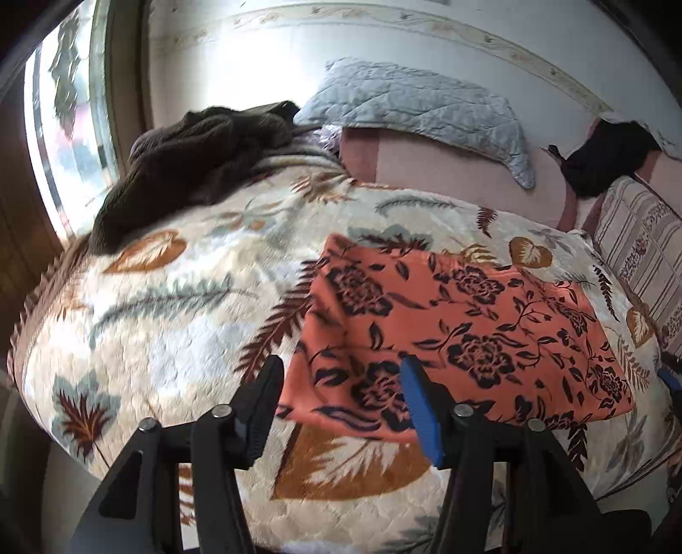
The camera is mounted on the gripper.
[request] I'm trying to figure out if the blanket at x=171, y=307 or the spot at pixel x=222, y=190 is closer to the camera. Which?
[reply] blanket at x=171, y=307
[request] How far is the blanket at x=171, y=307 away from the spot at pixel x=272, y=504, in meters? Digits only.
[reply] 0.248
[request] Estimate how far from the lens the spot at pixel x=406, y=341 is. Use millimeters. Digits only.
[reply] 255
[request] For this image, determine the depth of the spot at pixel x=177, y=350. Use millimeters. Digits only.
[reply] 237
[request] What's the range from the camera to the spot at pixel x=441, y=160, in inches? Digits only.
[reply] 23.0
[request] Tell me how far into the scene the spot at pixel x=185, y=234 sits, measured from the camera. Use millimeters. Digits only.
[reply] 380
